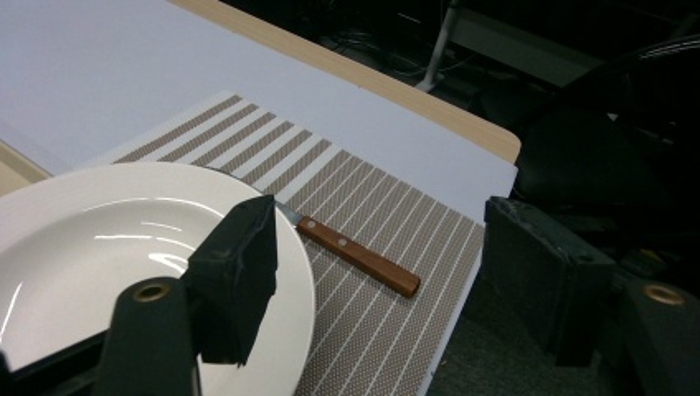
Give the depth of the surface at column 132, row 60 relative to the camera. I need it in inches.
approx. 15.7 in
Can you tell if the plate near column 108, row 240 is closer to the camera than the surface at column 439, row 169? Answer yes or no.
yes
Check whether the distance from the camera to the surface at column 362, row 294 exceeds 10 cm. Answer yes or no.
yes
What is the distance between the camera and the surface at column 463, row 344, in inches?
approx. 36.1 in
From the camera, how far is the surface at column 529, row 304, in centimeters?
approx. 7.9 cm
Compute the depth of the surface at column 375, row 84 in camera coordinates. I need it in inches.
approx. 19.0 in
